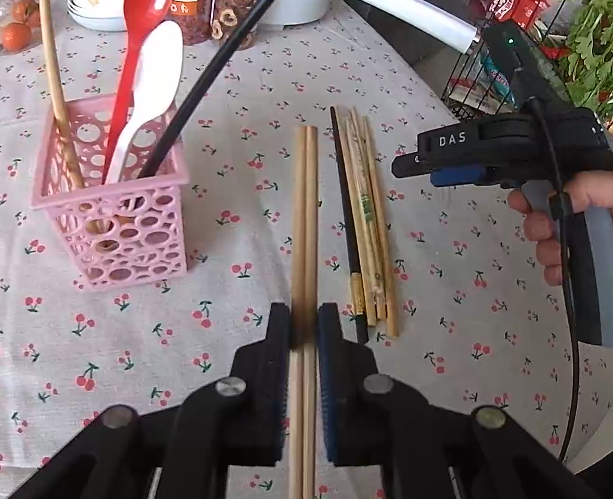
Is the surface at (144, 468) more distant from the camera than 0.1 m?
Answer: Nope
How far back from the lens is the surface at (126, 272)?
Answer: 0.207 m
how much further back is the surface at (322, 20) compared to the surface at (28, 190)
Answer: 0.244 m
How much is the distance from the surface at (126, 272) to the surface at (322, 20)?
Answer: 0.466 m
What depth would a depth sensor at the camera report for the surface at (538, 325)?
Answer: 0.270 m
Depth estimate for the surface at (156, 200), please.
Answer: 0.165 m
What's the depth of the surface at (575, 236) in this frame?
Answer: 0.169 m
